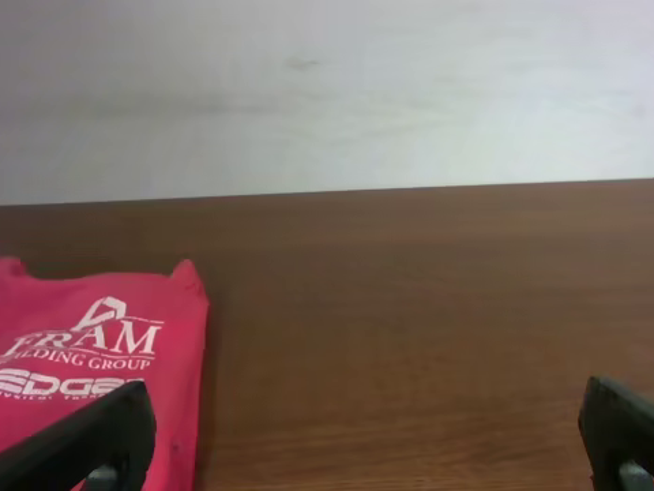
**How far ahead of the fingertips, along the approach axis, is the pink cloth at pixel (44,341)? I need it in centimetres.**
17 centimetres

**State the lateral offset of the pink cloth at pixel (44,341) with respect to the gripper tips. I need it in centimetres.**
left: 22 centimetres

